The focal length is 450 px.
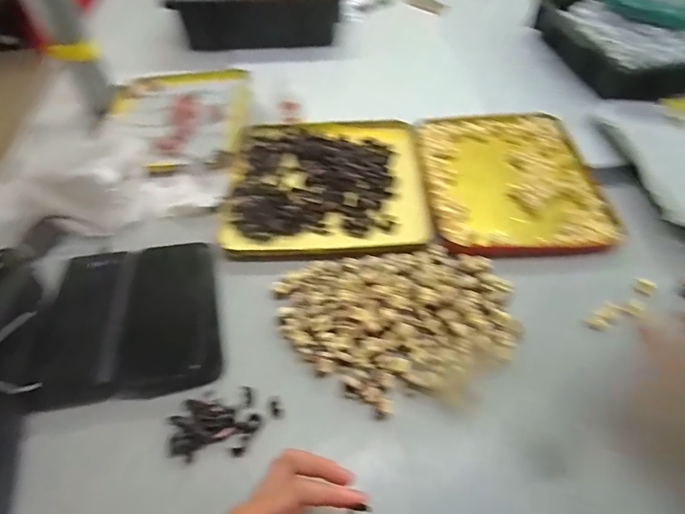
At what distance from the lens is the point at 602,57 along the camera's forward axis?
0.669 m

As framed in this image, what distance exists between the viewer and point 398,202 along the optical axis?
21.28 inches

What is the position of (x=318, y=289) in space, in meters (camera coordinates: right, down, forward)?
(-0.024, 0.033, 0.454)

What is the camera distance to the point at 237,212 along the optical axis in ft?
1.749

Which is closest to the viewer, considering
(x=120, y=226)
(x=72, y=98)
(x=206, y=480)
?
(x=206, y=480)

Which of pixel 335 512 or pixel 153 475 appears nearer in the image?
pixel 335 512

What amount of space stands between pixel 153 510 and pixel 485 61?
2.842 ft

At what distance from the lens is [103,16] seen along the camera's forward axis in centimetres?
102.8

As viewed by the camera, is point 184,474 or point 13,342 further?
point 13,342

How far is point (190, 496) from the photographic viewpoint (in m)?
0.349

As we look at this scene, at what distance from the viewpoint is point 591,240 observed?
485mm

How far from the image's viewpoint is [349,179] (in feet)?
1.851

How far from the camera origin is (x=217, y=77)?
2.487 ft

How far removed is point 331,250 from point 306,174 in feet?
0.438

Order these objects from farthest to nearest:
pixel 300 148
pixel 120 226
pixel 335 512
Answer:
pixel 300 148
pixel 120 226
pixel 335 512

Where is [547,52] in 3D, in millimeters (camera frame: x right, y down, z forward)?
(376, -375, 820)

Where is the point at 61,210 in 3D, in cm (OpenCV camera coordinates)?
(-33.4, -5.5, 53.1)

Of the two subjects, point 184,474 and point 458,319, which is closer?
point 184,474

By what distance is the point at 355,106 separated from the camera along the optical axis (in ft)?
2.599

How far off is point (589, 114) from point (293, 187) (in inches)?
17.78

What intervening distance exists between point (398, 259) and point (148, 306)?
25.8 centimetres

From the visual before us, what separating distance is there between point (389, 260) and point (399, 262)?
0.47 inches

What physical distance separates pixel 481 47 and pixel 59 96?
75.2 cm
